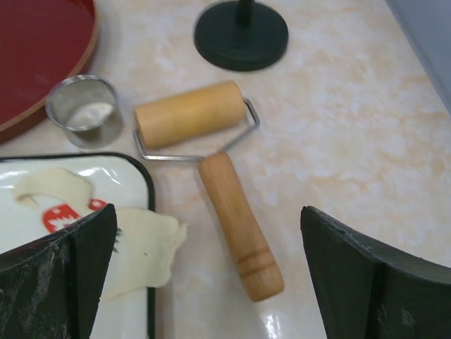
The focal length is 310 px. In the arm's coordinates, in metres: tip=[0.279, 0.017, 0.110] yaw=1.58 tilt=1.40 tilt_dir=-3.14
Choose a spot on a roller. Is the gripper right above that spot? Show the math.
Roller: pixel (200, 112)
Where the gripper would land: (207, 263)
Gap right in the image ≈ -0.008 m
Gap up in the image ≈ 0.117 m
Image right, in the arm's axes = (cos(yaw), sin(yaw)) = (cos(1.58), sin(1.58)) = (-0.009, 1.000)
Image up, in the arm's axes = (-sin(yaw), cos(yaw)) = (-1.000, -0.009)
Move = gap right × image right + gap up × image up = -0.008 × (-0.009, 1.000) + 0.117 × (-1.000, -0.009) = (-0.117, -0.009) m
Target = tip + move = (0.279, 0.017) + (-0.117, -0.009) = (0.162, 0.008) m
Distance to move = √((-0.117)² + (-0.009)²) = 0.117 m
Lined up (within 0.02 m)? 0.117 ≥ 0.02, so no
